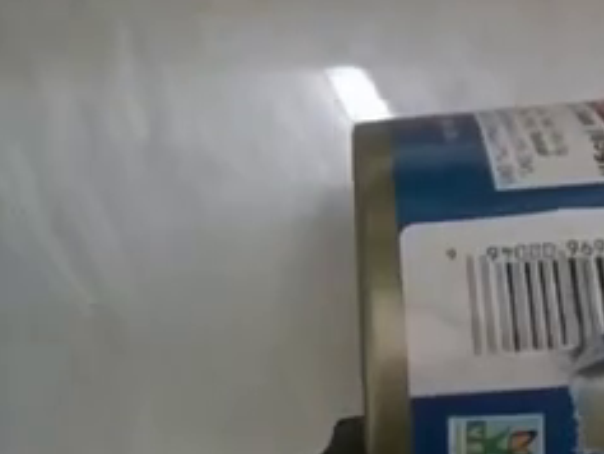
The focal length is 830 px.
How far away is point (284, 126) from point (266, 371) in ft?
0.15

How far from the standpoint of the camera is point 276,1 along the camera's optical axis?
6.62 inches

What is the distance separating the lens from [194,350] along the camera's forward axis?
16.3 cm

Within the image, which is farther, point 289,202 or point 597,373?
point 289,202

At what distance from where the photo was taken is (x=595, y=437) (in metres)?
0.08

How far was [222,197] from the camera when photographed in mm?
165

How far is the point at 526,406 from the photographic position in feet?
0.27

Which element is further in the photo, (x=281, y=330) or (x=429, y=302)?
(x=281, y=330)

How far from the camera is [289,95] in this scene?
0.547 ft

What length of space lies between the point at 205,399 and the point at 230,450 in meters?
0.01

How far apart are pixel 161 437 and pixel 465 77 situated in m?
0.09

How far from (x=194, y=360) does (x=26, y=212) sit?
0.130 ft

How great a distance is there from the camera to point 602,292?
0.277 feet

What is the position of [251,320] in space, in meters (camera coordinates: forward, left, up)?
(0.163, 0.009, -0.018)

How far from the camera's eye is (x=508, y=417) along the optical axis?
83mm

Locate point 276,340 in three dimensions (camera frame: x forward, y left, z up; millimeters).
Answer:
(163, 4, -22)

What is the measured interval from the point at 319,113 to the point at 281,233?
0.080ft

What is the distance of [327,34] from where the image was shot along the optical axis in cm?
16.8

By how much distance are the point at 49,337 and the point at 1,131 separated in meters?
0.04

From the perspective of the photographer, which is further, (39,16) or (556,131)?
(39,16)

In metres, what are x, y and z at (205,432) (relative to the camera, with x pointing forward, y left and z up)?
(0.161, 0.018, -0.039)
